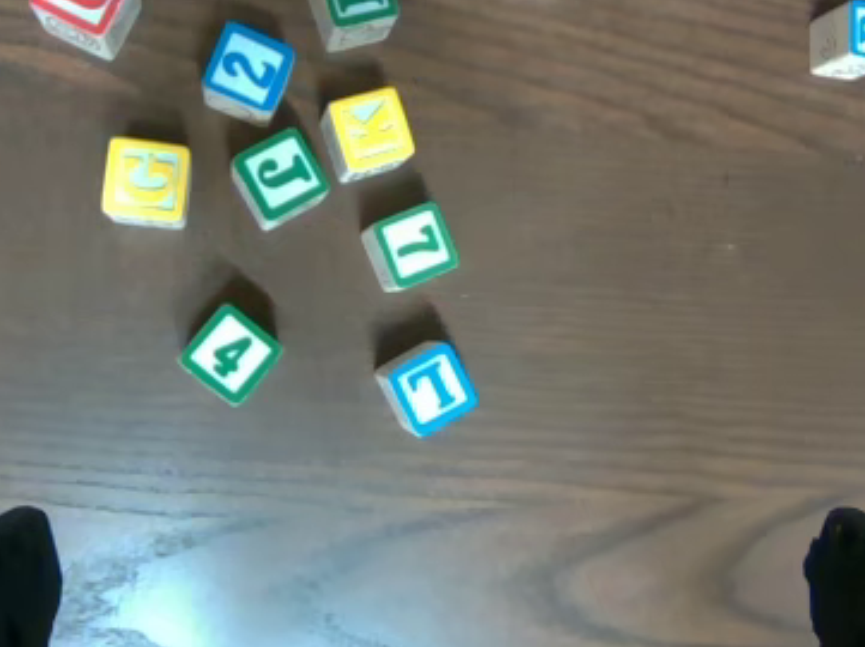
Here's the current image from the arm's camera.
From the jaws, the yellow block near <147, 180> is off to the left as seen in the photo.
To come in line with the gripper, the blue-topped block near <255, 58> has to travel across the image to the right.
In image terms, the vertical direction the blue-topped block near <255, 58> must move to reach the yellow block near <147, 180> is down.
